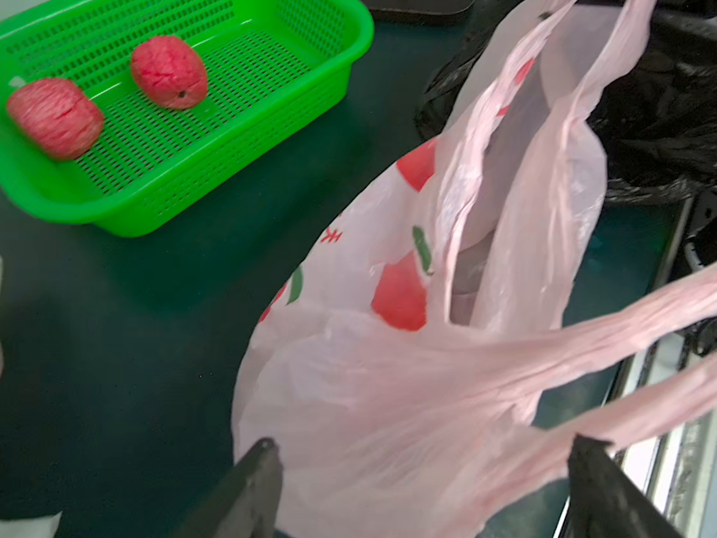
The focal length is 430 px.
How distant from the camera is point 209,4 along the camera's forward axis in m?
0.564

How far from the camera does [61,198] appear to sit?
440mm

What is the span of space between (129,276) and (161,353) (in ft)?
0.272

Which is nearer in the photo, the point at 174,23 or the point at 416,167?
the point at 416,167

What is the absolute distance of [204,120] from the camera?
1.734 feet

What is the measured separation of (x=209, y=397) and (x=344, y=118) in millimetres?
320

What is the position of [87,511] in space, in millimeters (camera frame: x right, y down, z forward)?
(-194, 164, 376)

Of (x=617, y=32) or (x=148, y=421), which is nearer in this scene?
(x=617, y=32)

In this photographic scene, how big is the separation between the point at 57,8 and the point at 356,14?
30.3 cm

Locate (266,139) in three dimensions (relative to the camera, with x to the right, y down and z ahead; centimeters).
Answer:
(-9.4, -13.1, 47.2)

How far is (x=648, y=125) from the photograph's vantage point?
1.376ft

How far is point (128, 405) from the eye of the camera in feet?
1.330

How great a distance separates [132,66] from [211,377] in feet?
1.047

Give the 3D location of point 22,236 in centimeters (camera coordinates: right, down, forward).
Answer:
(-31.6, -3.3, 47.5)

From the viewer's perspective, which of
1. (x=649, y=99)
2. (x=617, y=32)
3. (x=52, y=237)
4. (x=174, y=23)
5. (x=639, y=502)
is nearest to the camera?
(x=639, y=502)

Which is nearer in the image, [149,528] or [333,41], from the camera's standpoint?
[149,528]

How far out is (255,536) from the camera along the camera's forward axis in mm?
93

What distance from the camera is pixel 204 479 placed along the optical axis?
379 millimetres

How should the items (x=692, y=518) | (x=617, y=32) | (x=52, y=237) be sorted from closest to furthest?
(x=617, y=32) < (x=692, y=518) < (x=52, y=237)

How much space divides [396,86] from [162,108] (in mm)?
280

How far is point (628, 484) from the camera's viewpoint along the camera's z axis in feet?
0.249

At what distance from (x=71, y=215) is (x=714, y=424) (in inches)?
22.47

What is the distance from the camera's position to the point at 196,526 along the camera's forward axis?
79 mm
